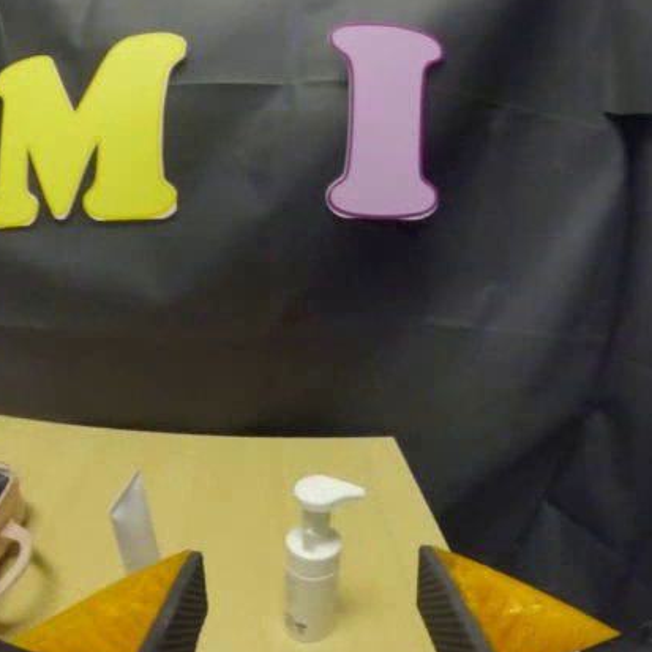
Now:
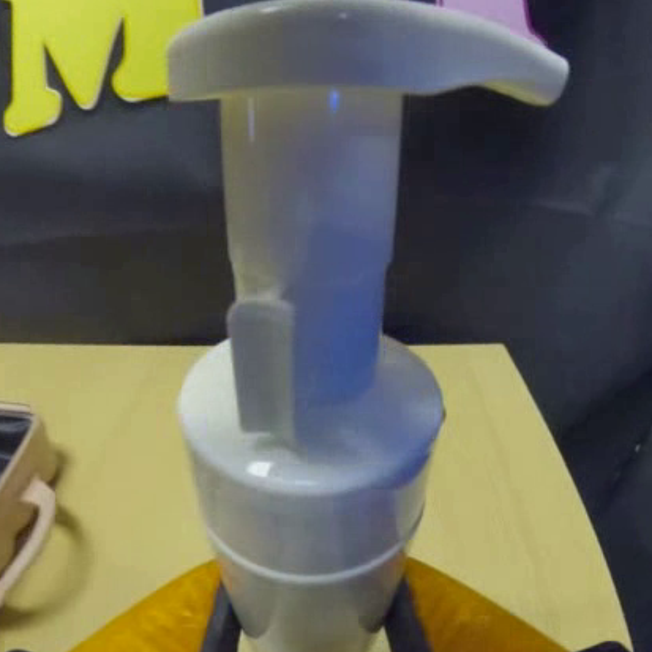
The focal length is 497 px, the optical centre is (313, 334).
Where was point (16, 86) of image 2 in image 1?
[0, 182]
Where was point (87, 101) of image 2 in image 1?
[60, 213]
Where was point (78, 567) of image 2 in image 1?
[47, 595]
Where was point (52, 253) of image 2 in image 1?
[19, 339]
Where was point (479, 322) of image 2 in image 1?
[370, 420]
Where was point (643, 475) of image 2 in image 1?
[538, 546]
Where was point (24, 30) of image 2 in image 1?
[12, 131]
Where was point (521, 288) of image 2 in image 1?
[410, 388]
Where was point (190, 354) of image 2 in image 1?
[131, 436]
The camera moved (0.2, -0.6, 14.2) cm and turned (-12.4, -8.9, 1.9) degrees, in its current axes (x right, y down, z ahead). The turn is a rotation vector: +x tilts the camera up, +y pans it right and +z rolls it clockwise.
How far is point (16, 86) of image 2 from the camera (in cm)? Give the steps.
In image 1: (0, 182)
Lens distortion: too large to triangulate
Depth by eye ≈ 53.2 cm
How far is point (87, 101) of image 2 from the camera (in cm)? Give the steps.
In image 1: (60, 213)
Lens distortion: too large to triangulate
Depth by eye ≈ 53.5 cm
